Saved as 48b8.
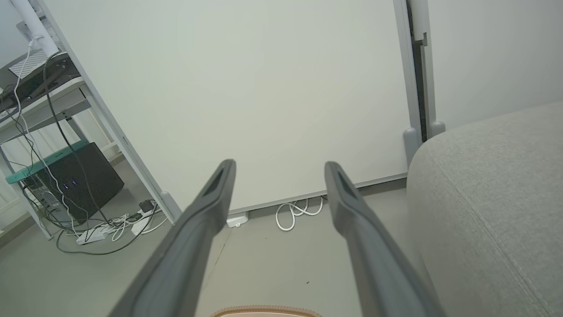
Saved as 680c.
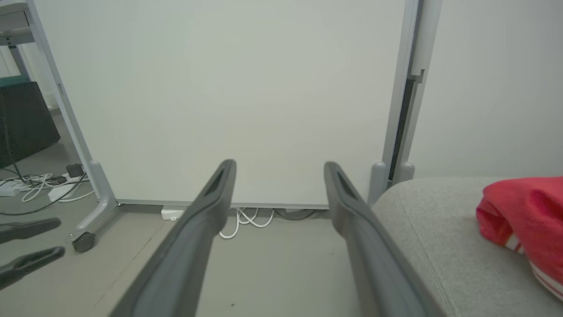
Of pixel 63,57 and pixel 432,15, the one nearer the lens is pixel 432,15.
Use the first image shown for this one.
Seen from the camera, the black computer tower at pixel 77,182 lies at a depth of 157 cm.
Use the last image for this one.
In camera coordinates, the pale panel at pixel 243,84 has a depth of 60 cm.
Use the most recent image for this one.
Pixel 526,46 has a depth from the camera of 48 cm.
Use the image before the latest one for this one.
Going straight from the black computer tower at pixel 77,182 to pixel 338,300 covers 191 cm.
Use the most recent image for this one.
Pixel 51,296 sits 57 cm from the camera.
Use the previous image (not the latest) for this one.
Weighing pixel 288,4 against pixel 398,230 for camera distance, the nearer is pixel 288,4.
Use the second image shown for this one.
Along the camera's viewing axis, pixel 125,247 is 72 cm out.
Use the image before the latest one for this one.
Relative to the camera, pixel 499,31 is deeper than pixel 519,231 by 31 cm.
